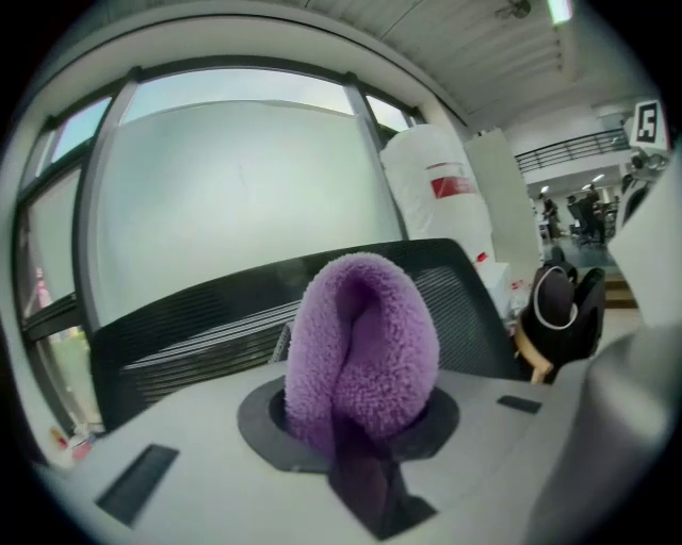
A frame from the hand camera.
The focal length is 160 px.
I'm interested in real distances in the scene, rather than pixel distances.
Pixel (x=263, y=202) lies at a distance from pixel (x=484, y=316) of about 83.8 centimeters.
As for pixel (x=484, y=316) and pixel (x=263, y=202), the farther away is pixel (x=263, y=202).
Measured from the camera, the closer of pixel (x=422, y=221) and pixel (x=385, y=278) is pixel (x=385, y=278).
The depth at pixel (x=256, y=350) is 11.2 centimeters.
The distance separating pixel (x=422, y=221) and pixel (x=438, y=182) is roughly 12.8 centimeters.
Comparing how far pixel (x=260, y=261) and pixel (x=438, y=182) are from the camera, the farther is pixel (x=260, y=261).
